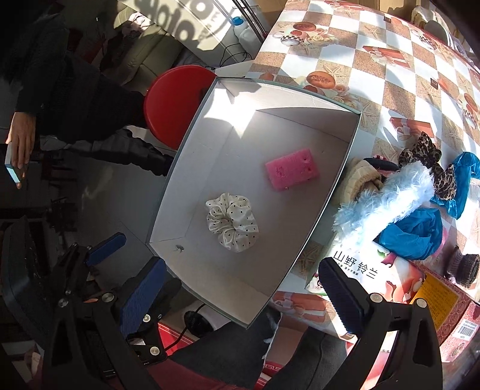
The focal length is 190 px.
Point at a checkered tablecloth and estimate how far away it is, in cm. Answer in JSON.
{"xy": [375, 75], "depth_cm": 20.2}
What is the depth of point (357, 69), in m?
0.215
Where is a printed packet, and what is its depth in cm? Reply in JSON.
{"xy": [360, 270], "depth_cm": 17.4}
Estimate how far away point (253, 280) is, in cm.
29.0
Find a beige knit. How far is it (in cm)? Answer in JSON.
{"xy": [363, 180], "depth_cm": 17.7}
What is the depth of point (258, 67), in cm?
29.5
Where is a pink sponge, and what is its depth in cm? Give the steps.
Location: (292, 169)
Opposite edges: (268, 178), (314, 161)
Apparent span = sqrt((314 - 268)^2 + (178 - 161)^2) = 49 px
Actual span ≈ 7.1 cm
Distance = focal length * actual span / apparent span = 190 * 7.1 / 49 = 27.5 cm
